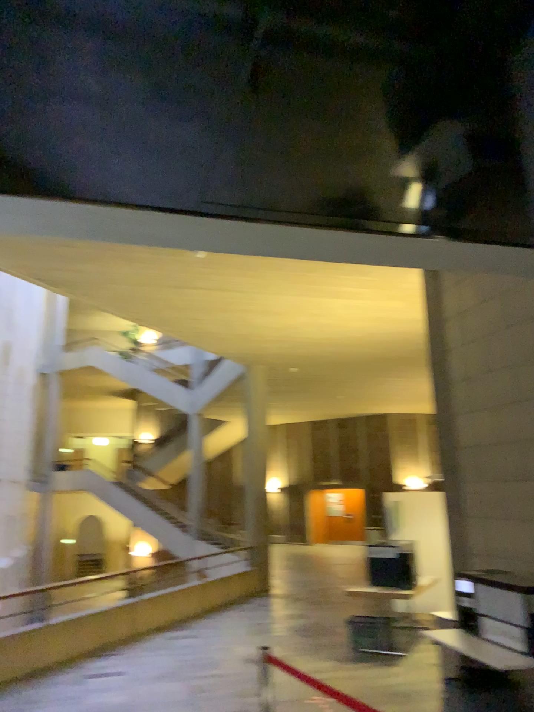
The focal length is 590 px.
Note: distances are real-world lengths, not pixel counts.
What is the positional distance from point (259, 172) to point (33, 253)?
43.0 inches

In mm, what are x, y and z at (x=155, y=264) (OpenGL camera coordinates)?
(-480, 367, -2578)

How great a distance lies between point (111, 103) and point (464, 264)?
164 centimetres

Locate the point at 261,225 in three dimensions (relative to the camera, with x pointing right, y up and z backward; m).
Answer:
(-0.02, 0.49, -2.33)

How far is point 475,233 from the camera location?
246cm

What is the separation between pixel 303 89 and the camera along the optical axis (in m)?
1.54

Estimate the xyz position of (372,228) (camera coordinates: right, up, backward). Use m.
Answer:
(0.43, 0.48, -2.37)

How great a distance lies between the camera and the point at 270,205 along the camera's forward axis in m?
2.21

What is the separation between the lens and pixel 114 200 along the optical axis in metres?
2.08

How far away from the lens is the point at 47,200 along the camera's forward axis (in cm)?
208

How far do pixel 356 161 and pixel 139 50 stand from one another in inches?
29.9

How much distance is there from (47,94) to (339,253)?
1352 millimetres

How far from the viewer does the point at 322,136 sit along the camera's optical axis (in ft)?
5.67

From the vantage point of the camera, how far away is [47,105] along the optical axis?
5.12 feet

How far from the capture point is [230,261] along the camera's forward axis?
259 centimetres

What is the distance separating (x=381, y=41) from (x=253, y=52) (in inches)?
11.9

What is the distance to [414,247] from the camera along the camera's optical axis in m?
2.52
